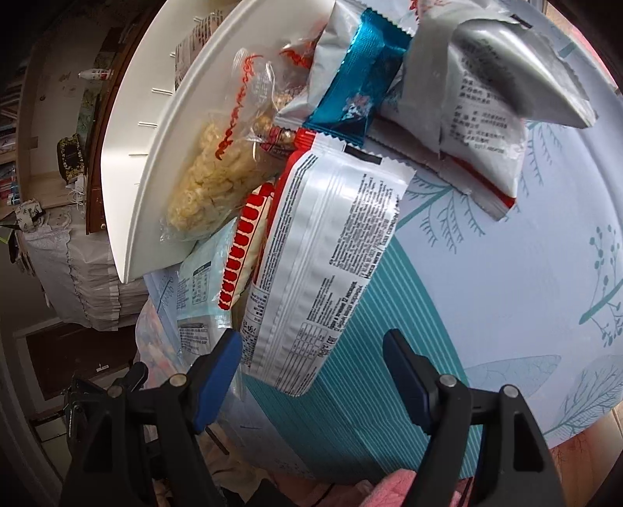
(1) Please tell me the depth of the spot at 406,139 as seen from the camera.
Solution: 0.108 m
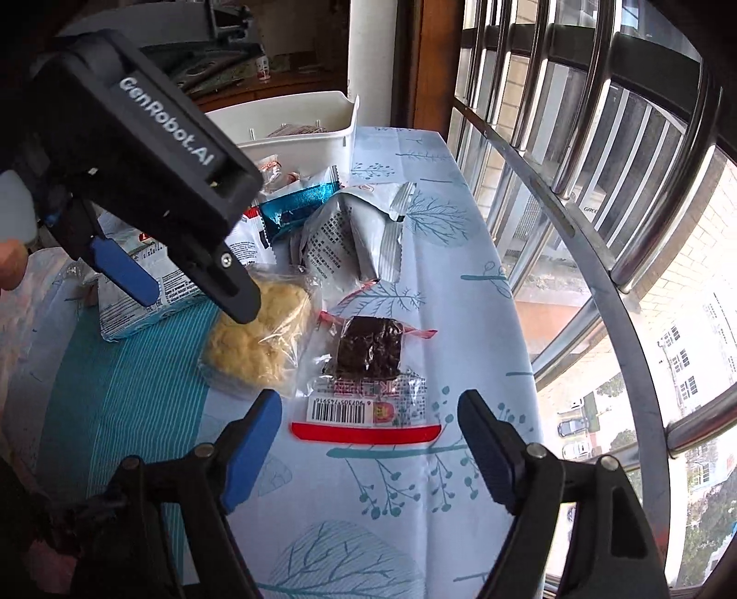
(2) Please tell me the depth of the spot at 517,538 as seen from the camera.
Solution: 0.040 m
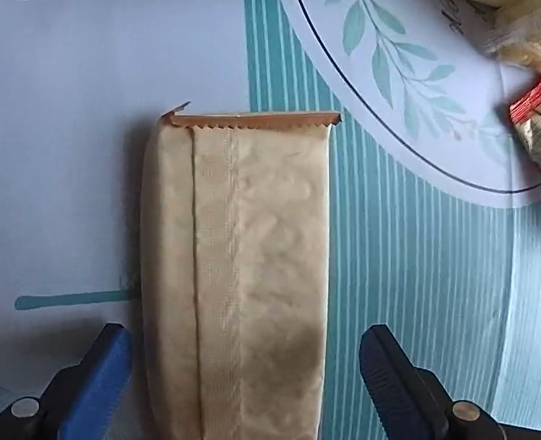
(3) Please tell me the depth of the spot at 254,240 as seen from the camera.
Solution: 0.112 m
